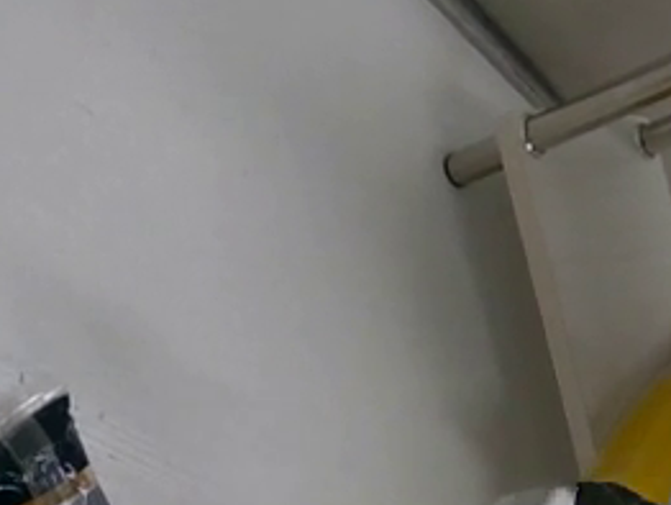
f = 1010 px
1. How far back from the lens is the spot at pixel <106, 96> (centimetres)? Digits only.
52.4
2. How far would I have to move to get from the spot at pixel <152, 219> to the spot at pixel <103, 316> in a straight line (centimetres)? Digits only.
6.5
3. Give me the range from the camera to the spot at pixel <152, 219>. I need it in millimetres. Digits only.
521
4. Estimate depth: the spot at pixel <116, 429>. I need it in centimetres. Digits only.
46.8
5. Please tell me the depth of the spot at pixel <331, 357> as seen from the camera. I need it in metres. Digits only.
0.585
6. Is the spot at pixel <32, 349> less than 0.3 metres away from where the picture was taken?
no
